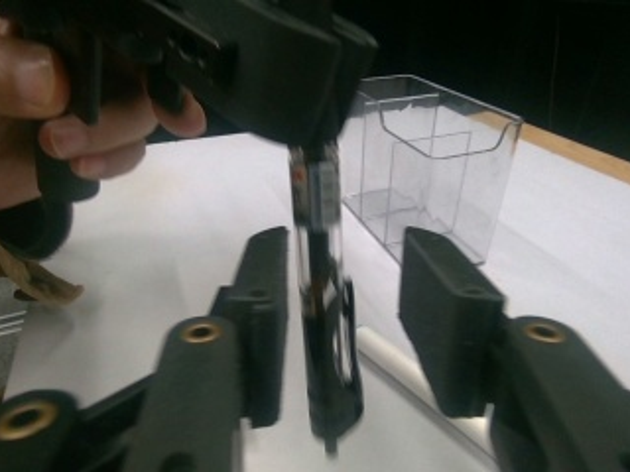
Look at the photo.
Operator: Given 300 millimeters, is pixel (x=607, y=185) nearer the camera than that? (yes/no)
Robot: No.
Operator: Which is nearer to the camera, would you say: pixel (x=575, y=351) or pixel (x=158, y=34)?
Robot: Pixel (x=575, y=351).
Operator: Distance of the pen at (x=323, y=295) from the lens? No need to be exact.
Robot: About 107 millimeters.
